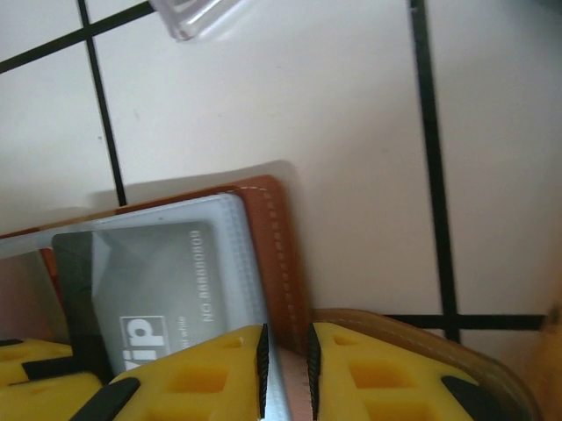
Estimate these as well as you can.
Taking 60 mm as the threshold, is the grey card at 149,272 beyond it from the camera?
yes

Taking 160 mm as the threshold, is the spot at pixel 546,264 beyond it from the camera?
no

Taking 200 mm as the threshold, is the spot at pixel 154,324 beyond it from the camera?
no

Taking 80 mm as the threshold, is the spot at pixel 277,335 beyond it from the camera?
yes

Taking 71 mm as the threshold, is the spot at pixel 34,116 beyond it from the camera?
yes

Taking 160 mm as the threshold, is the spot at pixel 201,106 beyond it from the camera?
no

